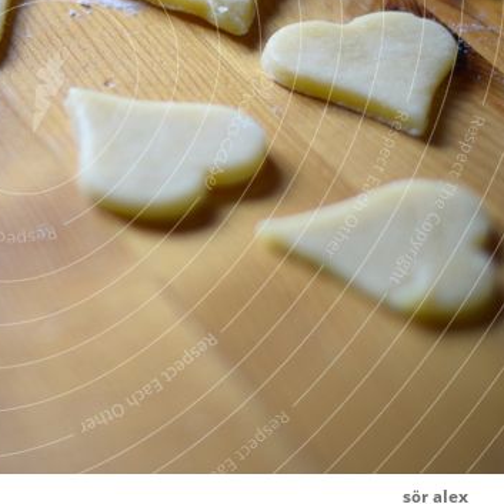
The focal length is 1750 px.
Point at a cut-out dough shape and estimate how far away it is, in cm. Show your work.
Location: (399, 246)
Opposite edges: (261, 223), (490, 263)
Size in the image = √((490 − 261)² + (263 − 223)²) = 232 px
Actual size ≈ 5.9 cm
Depth = focal length × actual size ÷ size in the image = 1750 × 5.9 ÷ 232 = 44.5 cm
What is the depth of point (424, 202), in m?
0.45
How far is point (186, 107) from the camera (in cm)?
46.8
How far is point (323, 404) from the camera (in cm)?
41.9
